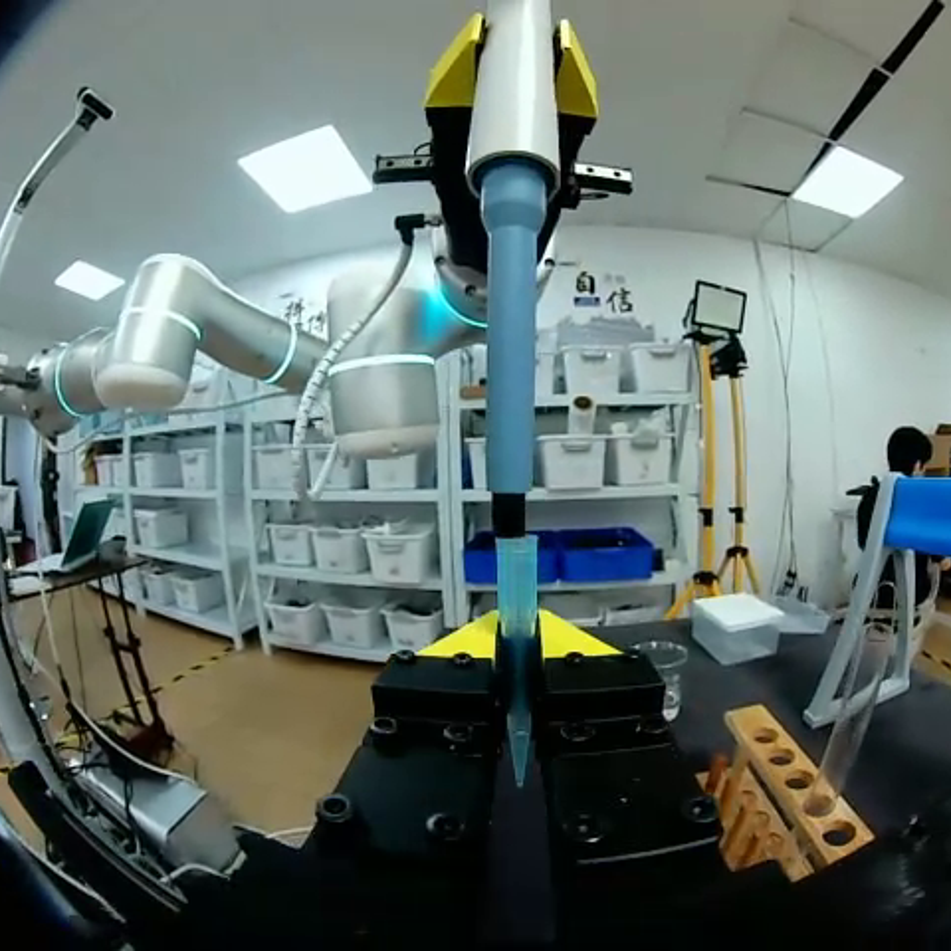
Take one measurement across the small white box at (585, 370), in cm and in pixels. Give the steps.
Physical size ≈ 26.0 cm
Edges: (565, 370), (621, 370)
Size in pixels = 621 - 565 = 56 px
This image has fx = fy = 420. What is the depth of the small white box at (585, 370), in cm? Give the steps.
Distance from the camera = focal length * physical size / size in pixels = 420 * 26.0 / 56 = 195.0 cm
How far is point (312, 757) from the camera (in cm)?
111.2
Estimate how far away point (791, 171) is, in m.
1.524
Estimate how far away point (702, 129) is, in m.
1.386
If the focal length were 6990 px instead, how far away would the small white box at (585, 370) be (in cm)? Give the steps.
Distance from the camera = focal length * physical size / size in pixels = 6990 * 26.0 / 56 = 3245.4 cm
